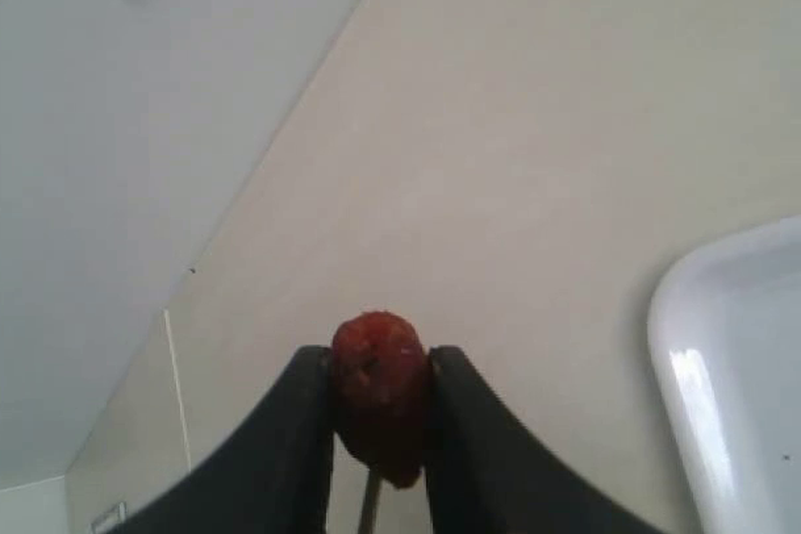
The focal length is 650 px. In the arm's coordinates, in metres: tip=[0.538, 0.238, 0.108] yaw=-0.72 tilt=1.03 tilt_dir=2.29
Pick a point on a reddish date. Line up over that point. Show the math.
Reddish date: at (378, 389)
Where the gripper would land: (752, 278)
Offset right in the image ≈ 0.013 m, ignoring height (the point only appears left of the landing spot because of the viewpoint)
Offset up in the image ≈ 0.007 m, ignoring height (the point only appears below the landing spot because of the viewpoint)
Image right, in the arm's axes = (cos(yaw), sin(yaw)) = (cos(-0.72), sin(-0.72)) = (0.752, -0.659)
Image up, in the arm's axes = (-sin(yaw), cos(yaw)) = (0.659, 0.752)
Move = offset right * image right + offset up * image up = 0.013 * (0.752, -0.659) + 0.007 * (0.659, 0.752) = (0.014, -0.003) m
Goal = tip + move = (0.538, 0.238) + (0.014, -0.003) = (0.552, 0.235) m
Distance to move = sqrt(0.014^2 + (-0.003)^2) = 0.014 m
Lined up before moving (within 0.02 m)? 0.014 < 0.02, so yes
